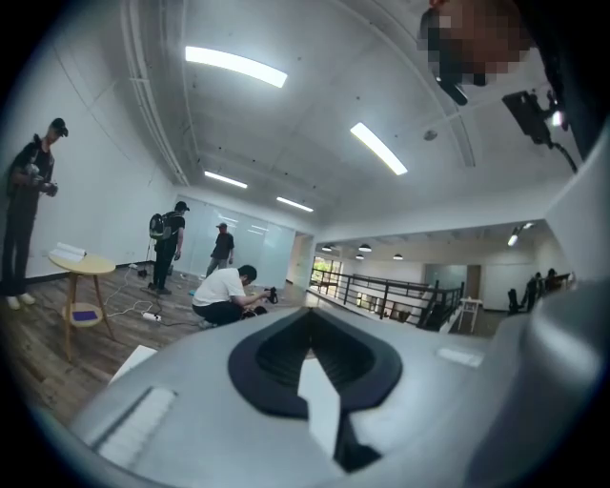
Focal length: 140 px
From the viewpoint of this photo, the spot at 345,170 is 3.4 m away.
The camera is separated from the spot at 352,227 by 4.3 m.
Of the spot at 354,204 and the spot at 269,140, the one farther from the camera is the spot at 354,204.
Seen from the camera, the spot at 337,128 lies at a depth of 2.2 m.
In camera coordinates, the spot at 284,190 has a depth of 4.9 m.
The spot at 274,152 has a depth from the camera of 3.2 m.
